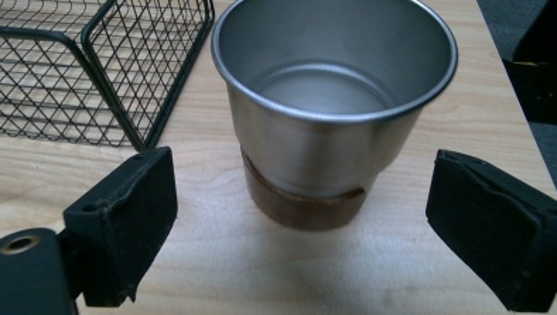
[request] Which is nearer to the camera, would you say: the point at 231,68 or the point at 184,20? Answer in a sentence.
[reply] Weighing the point at 231,68 against the point at 184,20 for camera distance, the nearer is the point at 231,68.
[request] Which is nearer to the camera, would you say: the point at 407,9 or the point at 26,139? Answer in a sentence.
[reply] Weighing the point at 407,9 against the point at 26,139 for camera distance, the nearer is the point at 407,9.
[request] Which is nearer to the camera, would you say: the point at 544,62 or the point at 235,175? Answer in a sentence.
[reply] Weighing the point at 544,62 against the point at 235,175 for camera distance, the nearer is the point at 235,175.
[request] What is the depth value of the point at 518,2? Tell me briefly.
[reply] The point at 518,2 sits 56.3 in from the camera.
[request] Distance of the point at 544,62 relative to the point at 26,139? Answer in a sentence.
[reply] The estimated distance from the point at 544,62 to the point at 26,139 is 53.8 in.
